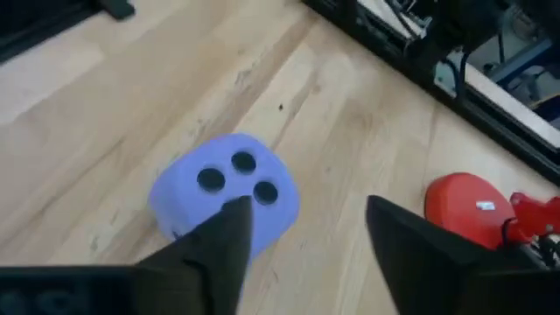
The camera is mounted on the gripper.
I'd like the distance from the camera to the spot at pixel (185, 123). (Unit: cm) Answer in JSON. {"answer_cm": 27.3}
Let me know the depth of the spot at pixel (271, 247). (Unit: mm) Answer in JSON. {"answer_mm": 253}
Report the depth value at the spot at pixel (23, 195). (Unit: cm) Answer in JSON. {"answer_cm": 20.0}
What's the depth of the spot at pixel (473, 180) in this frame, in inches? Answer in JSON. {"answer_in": 14.3}
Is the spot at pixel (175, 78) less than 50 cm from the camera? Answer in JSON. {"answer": true}
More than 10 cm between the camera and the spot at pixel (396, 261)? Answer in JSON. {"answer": false}
